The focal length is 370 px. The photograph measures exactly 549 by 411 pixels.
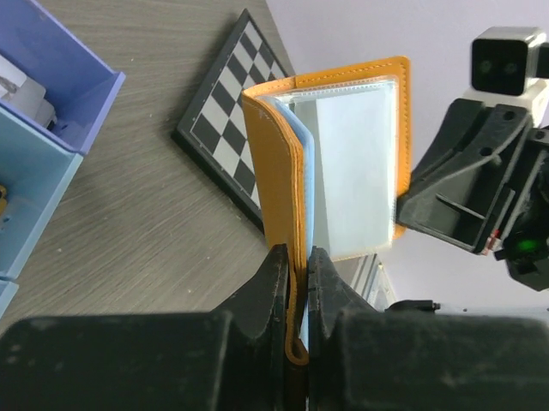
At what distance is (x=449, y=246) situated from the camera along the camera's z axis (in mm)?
781

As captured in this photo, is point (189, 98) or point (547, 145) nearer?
point (547, 145)

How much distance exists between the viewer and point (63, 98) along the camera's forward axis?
0.274 metres

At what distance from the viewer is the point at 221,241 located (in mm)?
412

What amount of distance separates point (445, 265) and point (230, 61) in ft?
2.067

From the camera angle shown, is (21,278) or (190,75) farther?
(190,75)

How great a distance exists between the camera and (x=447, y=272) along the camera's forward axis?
0.807 meters

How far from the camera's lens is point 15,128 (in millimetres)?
196

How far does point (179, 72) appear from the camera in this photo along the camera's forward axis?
0.430 metres

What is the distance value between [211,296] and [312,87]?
27.1cm

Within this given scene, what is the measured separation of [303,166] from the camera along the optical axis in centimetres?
11.6

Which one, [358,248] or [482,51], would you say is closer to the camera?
[358,248]

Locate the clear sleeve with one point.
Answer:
(355, 171)

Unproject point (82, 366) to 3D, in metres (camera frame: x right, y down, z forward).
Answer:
(-0.016, 0.014, 0.032)

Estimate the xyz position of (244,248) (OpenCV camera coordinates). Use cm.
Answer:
(-3.5, 5.1, 44.2)

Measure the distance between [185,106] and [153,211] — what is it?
0.142 metres

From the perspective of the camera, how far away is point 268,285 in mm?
99

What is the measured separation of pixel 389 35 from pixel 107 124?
553mm
